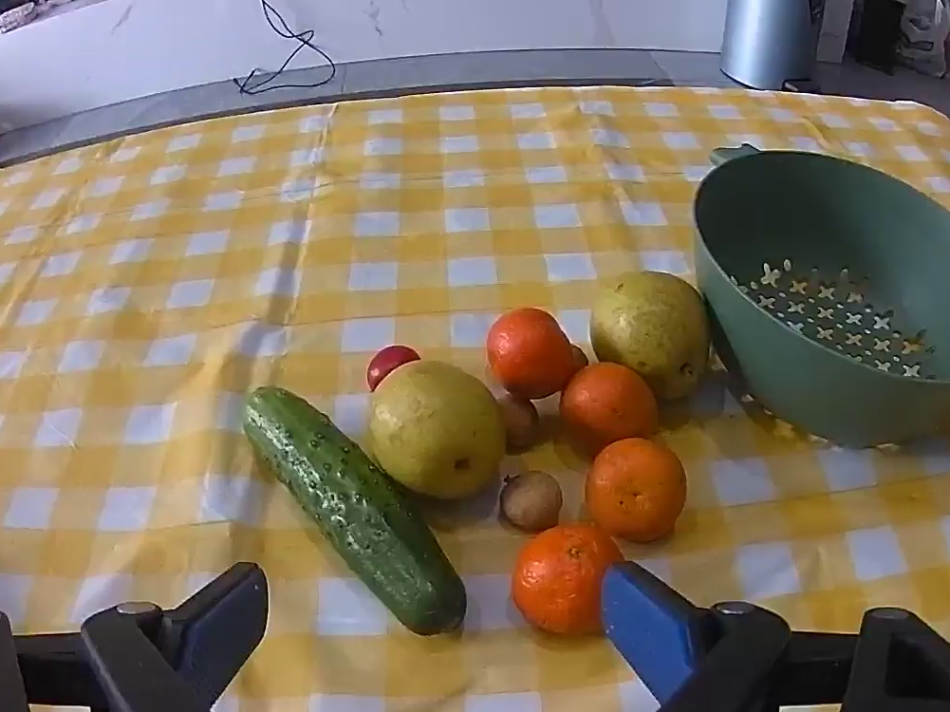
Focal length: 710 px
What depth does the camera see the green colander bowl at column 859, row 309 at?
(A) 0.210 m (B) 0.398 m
B
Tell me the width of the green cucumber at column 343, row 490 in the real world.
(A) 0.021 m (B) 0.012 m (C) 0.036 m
C
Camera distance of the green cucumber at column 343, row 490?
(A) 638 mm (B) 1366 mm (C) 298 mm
C
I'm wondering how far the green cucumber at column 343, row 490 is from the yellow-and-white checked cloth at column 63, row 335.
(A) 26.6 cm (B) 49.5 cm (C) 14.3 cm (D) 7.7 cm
A
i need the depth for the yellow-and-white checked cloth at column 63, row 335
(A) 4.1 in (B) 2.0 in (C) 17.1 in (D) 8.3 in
C
